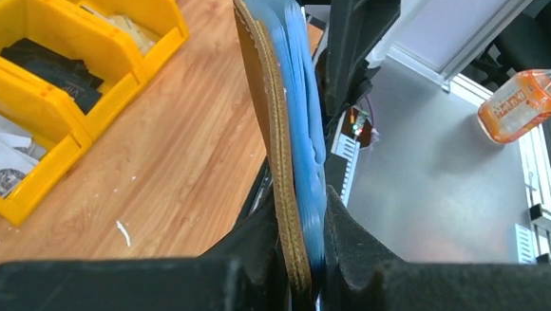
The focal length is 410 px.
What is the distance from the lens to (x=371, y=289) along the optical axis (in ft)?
0.127

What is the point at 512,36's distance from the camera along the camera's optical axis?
2109 mm

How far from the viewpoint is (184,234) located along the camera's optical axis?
50.8 cm

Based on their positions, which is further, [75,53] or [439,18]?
[439,18]

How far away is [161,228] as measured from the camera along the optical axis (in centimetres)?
50.3

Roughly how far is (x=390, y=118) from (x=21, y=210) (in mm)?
594

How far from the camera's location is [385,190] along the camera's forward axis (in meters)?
0.663

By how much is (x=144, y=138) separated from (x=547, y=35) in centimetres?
256.4

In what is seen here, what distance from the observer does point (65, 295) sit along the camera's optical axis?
0.112 feet

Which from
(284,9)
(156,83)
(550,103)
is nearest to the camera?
(284,9)

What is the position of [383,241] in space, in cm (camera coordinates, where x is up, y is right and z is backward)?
(-12.8, 16.2, -60.7)

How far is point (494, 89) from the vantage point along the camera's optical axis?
2383mm

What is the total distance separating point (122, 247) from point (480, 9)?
762 mm

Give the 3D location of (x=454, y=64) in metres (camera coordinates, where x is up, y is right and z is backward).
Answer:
(0.203, 0.398, -0.870)

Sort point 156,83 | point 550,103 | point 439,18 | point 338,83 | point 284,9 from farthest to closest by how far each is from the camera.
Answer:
point 439,18, point 550,103, point 156,83, point 338,83, point 284,9

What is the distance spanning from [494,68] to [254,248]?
8.775 feet

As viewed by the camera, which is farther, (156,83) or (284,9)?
(156,83)

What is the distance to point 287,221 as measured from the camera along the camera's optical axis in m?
0.092

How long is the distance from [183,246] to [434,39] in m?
0.679

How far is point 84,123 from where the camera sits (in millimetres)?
485

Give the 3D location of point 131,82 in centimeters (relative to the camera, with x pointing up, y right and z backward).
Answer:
(9.5, -18.6, -54.7)

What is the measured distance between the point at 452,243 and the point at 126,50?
0.567 metres

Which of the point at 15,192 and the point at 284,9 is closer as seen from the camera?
the point at 284,9
